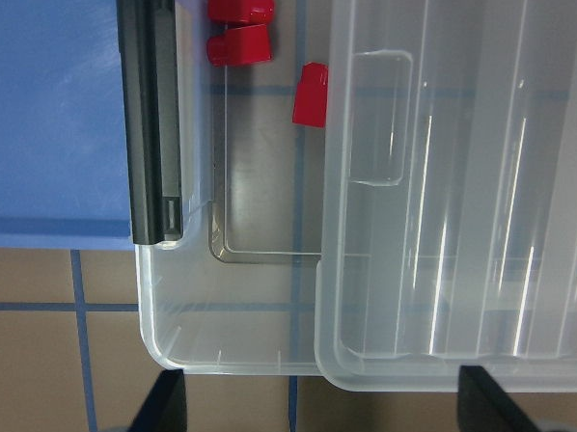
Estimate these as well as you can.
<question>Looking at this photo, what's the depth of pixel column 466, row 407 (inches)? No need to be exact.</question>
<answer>5</answer>
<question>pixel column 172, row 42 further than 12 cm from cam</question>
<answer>Yes.</answer>
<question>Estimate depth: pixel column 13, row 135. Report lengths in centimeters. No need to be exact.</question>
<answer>45</answer>
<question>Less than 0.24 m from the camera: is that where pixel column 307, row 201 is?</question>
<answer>No.</answer>
